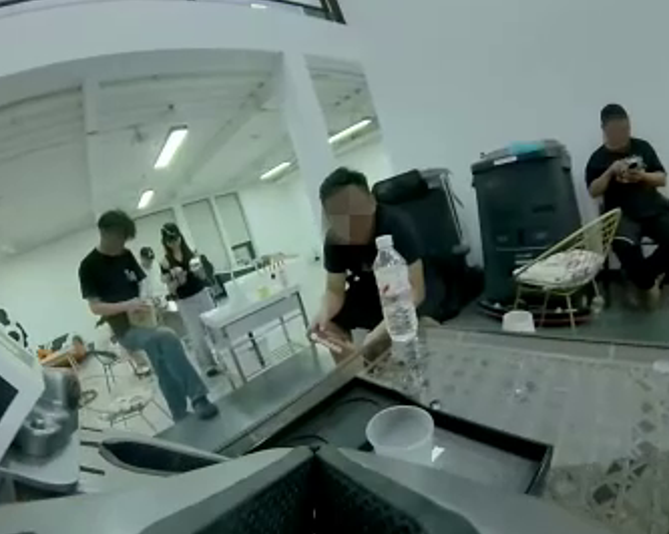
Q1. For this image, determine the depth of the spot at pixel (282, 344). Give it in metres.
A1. 2.54 meters

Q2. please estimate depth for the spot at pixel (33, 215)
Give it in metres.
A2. 3.37 meters

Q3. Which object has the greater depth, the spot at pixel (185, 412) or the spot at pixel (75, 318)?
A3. the spot at pixel (75, 318)

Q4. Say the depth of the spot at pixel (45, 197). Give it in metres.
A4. 3.13 meters

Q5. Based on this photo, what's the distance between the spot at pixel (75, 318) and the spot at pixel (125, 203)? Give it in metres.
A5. 2.46 meters

